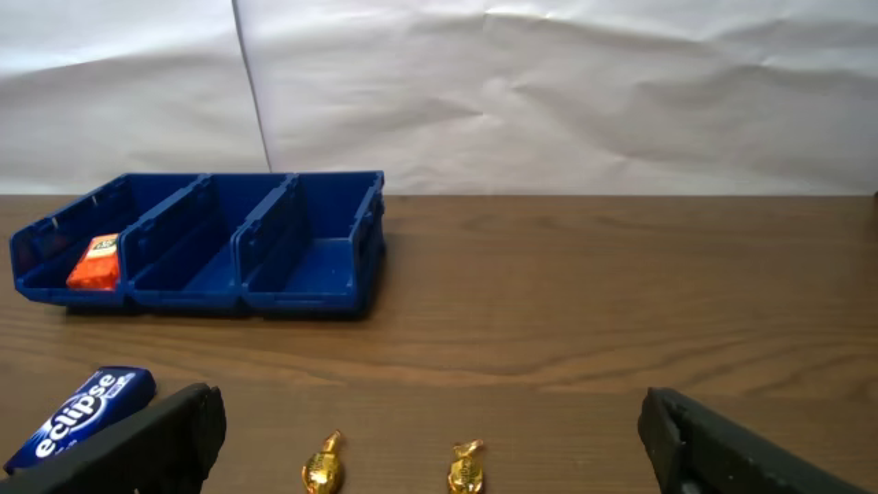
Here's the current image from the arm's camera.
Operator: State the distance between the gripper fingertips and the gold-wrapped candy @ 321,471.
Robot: The fingertips are 0.199m from the gold-wrapped candy @ 321,471.
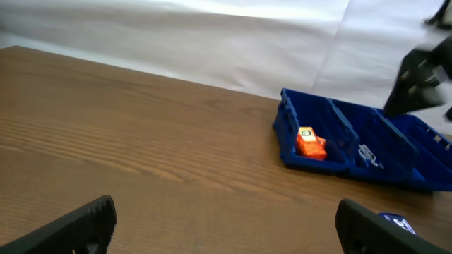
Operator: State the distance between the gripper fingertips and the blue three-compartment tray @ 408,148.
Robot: The fingertips are 0.407m from the blue three-compartment tray @ 408,148.
